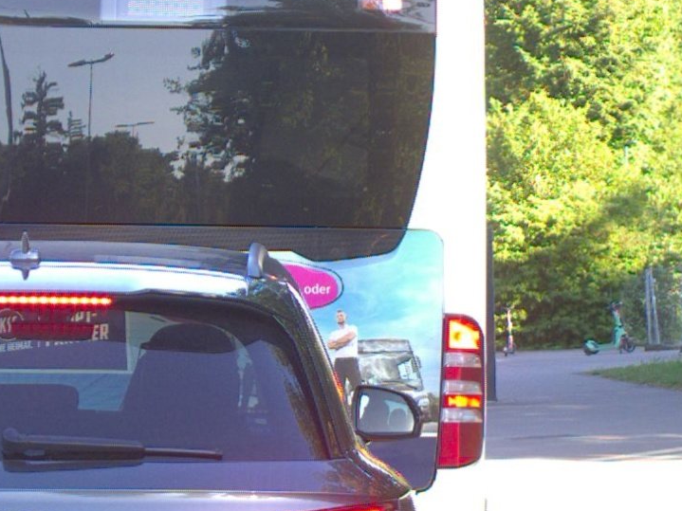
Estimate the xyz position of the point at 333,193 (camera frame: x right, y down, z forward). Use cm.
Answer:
(-3, -23, 1235)

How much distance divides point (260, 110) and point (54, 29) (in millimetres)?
838

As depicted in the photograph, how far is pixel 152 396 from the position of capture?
6.71 meters

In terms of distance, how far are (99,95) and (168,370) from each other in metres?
5.53

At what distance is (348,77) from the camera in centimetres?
1231

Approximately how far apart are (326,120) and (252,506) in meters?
5.85

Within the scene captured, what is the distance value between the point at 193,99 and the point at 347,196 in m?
0.69

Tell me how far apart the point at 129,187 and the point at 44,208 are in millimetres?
335

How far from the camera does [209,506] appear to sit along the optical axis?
6687mm

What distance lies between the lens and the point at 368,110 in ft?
40.6

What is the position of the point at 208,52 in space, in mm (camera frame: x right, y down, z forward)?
(-503, -763, 12335)

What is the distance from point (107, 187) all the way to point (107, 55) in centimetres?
50

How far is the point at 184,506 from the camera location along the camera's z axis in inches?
262

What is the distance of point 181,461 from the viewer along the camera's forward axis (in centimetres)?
659

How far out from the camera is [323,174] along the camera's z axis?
12.4 metres

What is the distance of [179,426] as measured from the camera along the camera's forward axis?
6.66 meters

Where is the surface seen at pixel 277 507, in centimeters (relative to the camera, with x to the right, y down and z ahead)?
(-13, 51, 664)

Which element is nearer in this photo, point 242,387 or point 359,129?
point 242,387

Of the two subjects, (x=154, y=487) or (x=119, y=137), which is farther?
(x=119, y=137)

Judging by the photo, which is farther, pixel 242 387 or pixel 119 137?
pixel 119 137

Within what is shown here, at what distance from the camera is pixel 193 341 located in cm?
696
